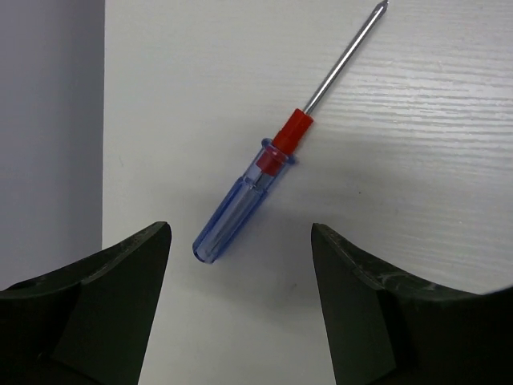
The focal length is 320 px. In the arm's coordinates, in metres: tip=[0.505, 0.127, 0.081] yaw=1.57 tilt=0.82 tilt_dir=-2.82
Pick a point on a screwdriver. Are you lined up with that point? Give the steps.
Screwdriver: pixel (246, 196)
Spot straight below the gripper: (274, 209)
Offset right in the image: about -0.014 m
Offset up in the image: about 0.010 m
Image right, in the arm's axes = (cos(yaw), sin(yaw)) = (cos(1.57), sin(1.57)) = (0.001, 1.000)
Image up, in the arm's axes = (-sin(yaw), cos(yaw)) = (-1.000, 0.001)
Move = offset right * image right + offset up * image up = -0.014 * (0.001, 1.000) + 0.010 * (-1.000, 0.001) = (-0.010, -0.014) m
New position = tip + move = (0.505, 0.127) + (-0.010, -0.014) = (0.495, 0.113) m
Length of the move = sqrt((-0.010)^2 + (-0.014)^2) = 0.017 m
Lined up (within 0.02 m)? 0.017 < 0.02, so yes
